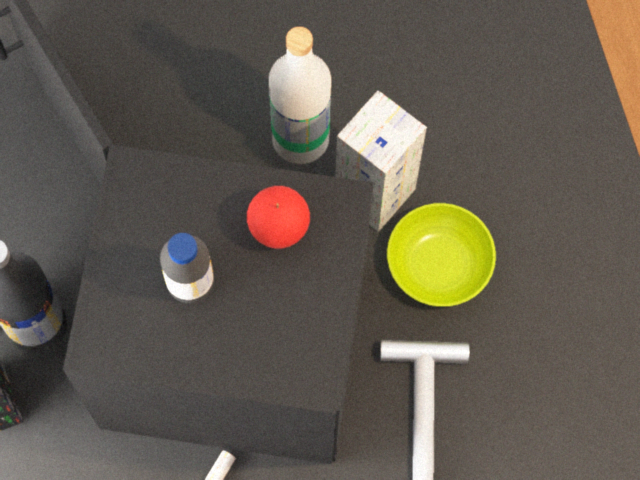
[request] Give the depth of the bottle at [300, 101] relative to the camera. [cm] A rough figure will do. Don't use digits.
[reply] one hundred ninety-four centimetres
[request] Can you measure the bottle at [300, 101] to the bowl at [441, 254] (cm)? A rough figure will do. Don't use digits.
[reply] thirty centimetres
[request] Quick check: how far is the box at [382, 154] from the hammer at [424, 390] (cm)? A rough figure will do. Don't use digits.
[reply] thirty-one centimetres
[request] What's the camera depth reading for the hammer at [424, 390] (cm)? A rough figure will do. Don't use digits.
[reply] two hundred centimetres
